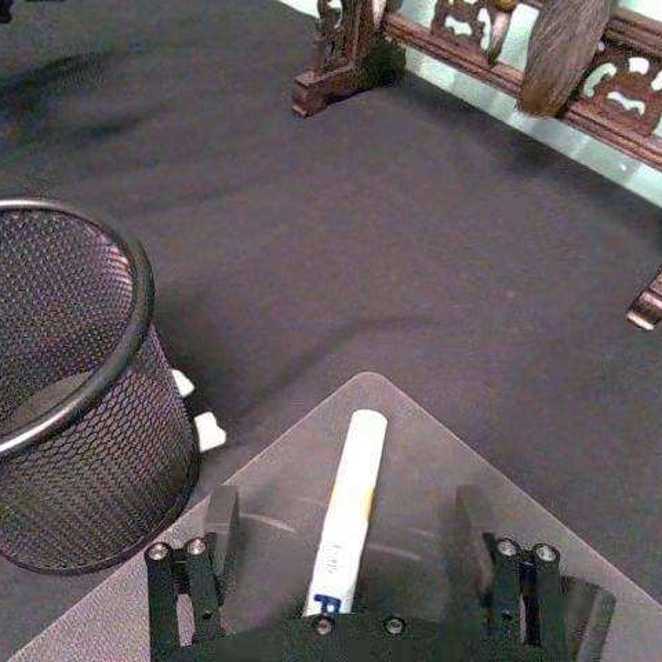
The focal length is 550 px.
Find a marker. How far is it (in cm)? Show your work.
Pixel: (350, 498)
Opposite edges: (328, 511), (369, 520)
Apparent size = sqrt((369 - 328)^2 + (520 - 511)^2) = 42 px
Physical size: about 1.5 cm
Depth = focal length * physical size / apparent size = 550 * 1.5 / 42 = 19.6 cm
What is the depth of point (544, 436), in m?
0.226
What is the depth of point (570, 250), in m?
0.299
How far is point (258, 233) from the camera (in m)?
0.299
